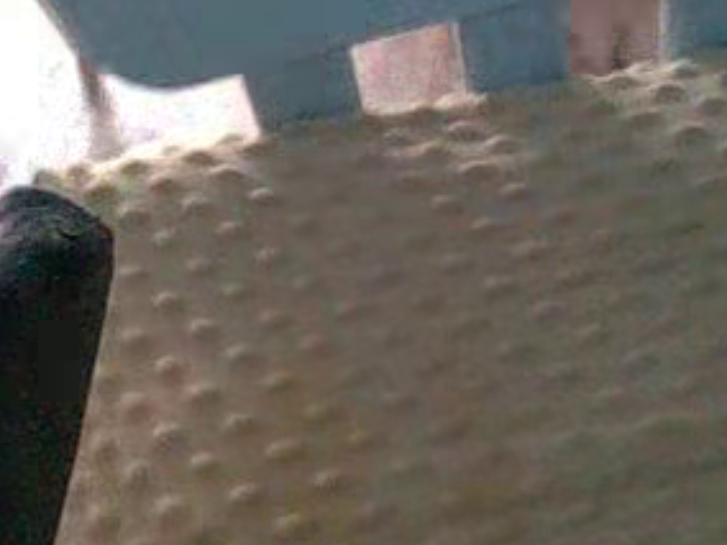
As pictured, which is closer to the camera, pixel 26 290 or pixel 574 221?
pixel 26 290

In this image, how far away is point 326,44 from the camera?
38.8cm

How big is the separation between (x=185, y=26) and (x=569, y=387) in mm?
184

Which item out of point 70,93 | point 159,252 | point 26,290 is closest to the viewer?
point 26,290

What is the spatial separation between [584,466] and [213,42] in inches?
7.76

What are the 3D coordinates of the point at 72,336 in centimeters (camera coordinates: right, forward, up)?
(-2.6, 9.3, -0.6)

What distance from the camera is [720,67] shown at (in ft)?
1.33

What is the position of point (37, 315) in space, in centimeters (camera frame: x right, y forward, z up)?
(-2.6, 8.4, -0.4)

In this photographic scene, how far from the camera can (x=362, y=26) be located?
0.39 metres

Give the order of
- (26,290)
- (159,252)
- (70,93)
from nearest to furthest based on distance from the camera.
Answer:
(26,290), (159,252), (70,93)

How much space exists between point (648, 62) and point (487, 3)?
0.08 metres

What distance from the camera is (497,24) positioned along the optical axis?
1.302 feet

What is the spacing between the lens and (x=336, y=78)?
40.5 cm

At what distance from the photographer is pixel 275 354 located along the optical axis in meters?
0.36

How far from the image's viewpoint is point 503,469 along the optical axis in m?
0.33

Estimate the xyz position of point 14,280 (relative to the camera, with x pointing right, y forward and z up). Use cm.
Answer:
(-2.7, 8.2, -0.1)

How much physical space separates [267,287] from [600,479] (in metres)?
0.13

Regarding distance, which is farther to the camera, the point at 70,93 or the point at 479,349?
the point at 70,93

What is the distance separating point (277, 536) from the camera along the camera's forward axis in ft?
1.09

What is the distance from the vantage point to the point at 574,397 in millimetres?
340

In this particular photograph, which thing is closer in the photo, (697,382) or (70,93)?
(697,382)

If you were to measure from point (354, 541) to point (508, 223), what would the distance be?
12.6 centimetres

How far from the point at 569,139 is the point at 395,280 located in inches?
3.52
